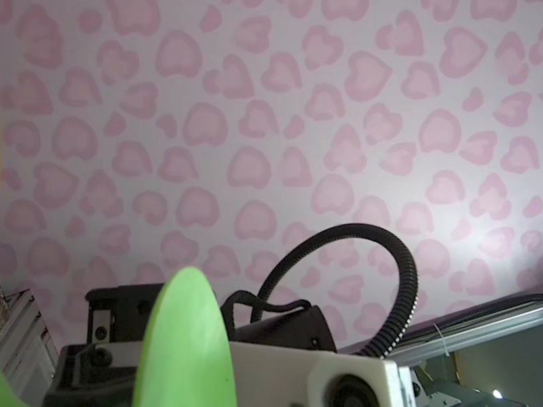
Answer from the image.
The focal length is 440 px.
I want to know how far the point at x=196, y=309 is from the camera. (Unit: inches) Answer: The camera is 4.7 in from the point at x=196, y=309.
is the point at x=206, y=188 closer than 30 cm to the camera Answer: no
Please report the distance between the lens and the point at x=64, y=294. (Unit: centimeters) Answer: Looks like 72.8 cm.
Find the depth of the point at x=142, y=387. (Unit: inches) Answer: Somewhere near 3.3 in.
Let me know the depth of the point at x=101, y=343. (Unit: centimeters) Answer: Close to 19.9 cm.
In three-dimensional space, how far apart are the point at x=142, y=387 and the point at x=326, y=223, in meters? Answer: My estimate is 0.703 m.
